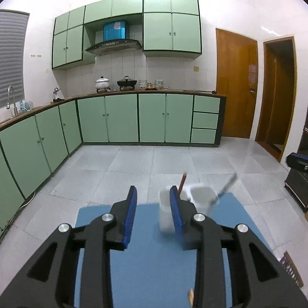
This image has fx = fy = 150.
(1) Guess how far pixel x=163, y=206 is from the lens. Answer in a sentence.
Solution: In this image, the depth of pixel x=163, y=206 is roughly 31.9 centimeters.
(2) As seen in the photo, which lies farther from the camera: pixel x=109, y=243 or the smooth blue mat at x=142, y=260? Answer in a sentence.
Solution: Between pixel x=109, y=243 and the smooth blue mat at x=142, y=260, the greater distance from the camera belongs to the smooth blue mat at x=142, y=260.
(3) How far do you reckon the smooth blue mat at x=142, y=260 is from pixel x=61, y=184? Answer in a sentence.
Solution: In the real scene, the smooth blue mat at x=142, y=260 and pixel x=61, y=184 are separated by 136.9 centimeters, point to point.
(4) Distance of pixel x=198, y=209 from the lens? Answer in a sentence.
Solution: The range from the camera to pixel x=198, y=209 is 31.6 centimeters.
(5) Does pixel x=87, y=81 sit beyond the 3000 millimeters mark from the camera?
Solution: Nope.
